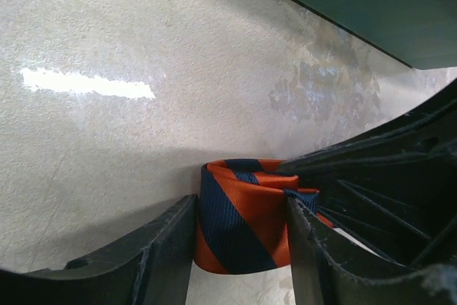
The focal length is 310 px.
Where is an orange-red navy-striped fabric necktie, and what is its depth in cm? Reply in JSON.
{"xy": [242, 225], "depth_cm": 13.3}
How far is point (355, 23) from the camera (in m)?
0.212
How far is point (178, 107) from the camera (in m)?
0.147
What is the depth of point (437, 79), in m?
0.343
